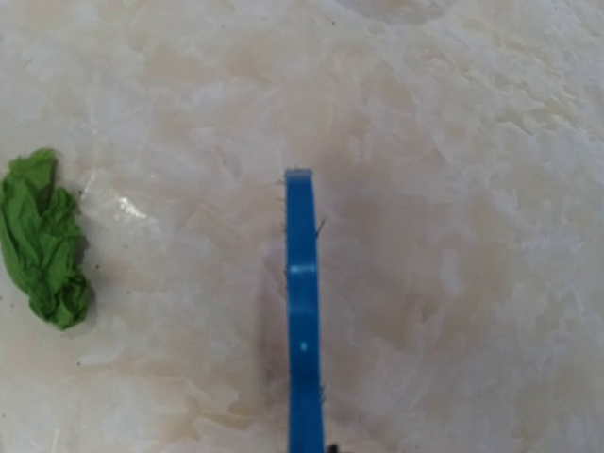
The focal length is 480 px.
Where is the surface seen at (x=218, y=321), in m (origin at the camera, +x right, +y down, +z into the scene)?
(-0.035, 0.041, 0.208)

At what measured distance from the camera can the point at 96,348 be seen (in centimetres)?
19.2

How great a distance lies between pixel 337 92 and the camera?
0.246m

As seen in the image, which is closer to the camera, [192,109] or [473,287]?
[192,109]

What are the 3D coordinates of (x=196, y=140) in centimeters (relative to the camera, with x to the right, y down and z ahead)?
(-4.7, -4.0, 22.1)

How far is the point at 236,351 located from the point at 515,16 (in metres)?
0.279

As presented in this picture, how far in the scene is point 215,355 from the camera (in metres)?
0.204

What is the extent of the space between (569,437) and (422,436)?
10.2cm

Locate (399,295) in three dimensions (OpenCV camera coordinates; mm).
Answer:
(50, 34, 233)

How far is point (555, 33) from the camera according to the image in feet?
0.997

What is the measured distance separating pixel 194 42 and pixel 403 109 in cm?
11.5

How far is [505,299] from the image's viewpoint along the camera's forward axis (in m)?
0.249

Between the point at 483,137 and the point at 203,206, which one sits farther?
the point at 483,137

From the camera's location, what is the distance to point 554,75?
29.4 centimetres

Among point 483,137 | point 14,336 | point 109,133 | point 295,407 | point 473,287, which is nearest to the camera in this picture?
point 295,407

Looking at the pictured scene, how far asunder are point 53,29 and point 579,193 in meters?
0.317

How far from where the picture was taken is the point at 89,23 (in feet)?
0.713

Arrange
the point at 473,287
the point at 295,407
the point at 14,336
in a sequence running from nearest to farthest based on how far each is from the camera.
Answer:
the point at 295,407
the point at 14,336
the point at 473,287

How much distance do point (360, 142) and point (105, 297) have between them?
0.143 meters

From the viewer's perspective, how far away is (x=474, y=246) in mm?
250

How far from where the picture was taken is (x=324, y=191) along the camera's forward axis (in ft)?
0.765

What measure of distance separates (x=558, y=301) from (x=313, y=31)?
0.207 m

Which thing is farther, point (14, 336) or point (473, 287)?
point (473, 287)
